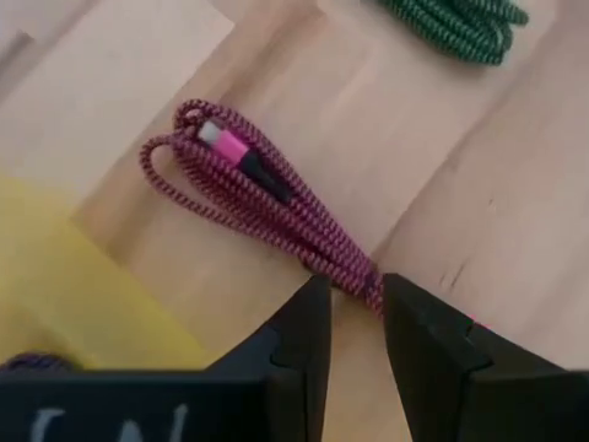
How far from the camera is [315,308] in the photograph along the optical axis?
0.081 meters

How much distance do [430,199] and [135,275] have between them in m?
0.111

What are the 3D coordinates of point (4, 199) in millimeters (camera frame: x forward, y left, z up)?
(142, 99, 7)

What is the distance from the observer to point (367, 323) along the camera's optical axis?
14.5cm

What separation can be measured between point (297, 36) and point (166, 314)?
11.2 centimetres

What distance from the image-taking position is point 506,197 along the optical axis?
0.149 metres

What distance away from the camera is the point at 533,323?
14.7cm

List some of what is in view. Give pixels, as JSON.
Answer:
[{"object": "magenta braided cable", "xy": [258, 197]}]

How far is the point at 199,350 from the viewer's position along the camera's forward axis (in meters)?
0.143

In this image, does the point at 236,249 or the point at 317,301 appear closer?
the point at 317,301

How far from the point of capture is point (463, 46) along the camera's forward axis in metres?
0.145

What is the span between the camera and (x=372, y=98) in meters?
0.148

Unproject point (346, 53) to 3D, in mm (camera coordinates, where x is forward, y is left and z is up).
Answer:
(149, -20, 63)

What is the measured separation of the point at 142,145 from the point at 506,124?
13.7 cm

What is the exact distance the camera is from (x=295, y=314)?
0.259 ft

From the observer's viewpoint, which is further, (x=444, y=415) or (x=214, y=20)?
(x=214, y=20)

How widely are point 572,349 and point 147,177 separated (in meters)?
0.173

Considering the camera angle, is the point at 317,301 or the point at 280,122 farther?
the point at 280,122
